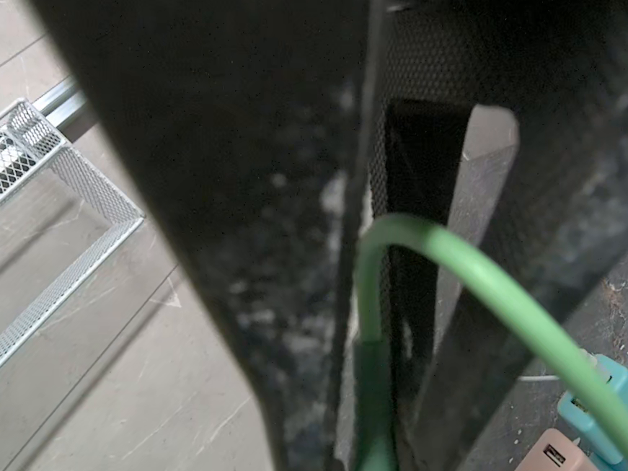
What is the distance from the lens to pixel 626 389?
0.244 meters

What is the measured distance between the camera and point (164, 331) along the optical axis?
0.584 metres

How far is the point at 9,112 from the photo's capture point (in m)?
0.433

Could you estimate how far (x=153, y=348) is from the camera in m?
0.576

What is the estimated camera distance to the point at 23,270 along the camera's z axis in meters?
0.531

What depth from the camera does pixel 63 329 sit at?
1.775ft

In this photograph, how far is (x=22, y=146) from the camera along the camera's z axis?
485 millimetres

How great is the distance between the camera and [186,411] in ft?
1.906

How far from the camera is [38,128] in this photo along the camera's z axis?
1.476 feet
